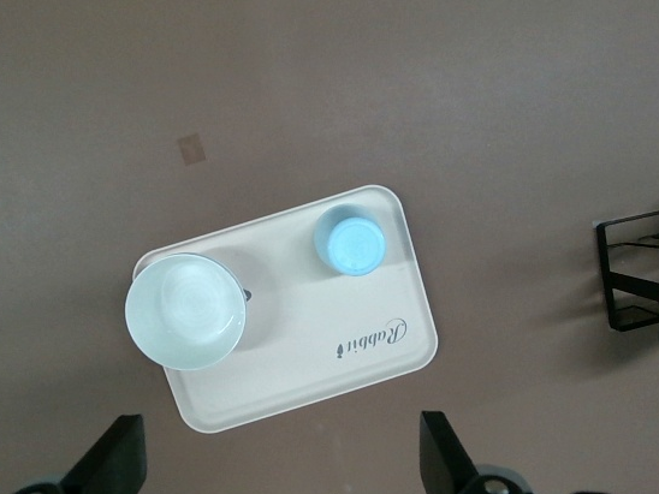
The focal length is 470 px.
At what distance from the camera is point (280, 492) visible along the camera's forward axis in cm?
55.6

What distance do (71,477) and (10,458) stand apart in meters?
0.54

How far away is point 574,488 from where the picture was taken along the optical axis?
588 mm

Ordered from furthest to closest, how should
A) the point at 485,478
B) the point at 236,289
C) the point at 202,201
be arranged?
1. the point at 202,201
2. the point at 236,289
3. the point at 485,478

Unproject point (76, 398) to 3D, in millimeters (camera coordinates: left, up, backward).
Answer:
(290, -174, -521)

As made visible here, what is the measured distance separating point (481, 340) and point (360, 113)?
0.978 ft

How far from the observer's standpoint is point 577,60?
1.717 ft

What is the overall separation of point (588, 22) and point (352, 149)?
296 mm

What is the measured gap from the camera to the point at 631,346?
0.57m

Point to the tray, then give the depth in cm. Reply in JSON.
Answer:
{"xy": [286, 379], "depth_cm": 53.8}

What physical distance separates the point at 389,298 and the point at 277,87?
26.5 cm

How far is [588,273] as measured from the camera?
555 millimetres

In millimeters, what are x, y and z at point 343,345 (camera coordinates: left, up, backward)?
(-16, -114, -539)

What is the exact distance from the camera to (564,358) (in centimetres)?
56.6

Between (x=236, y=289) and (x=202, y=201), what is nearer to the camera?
(x=236, y=289)

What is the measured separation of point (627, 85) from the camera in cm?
53.2

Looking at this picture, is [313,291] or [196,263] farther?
[313,291]

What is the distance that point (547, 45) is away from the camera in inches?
20.41
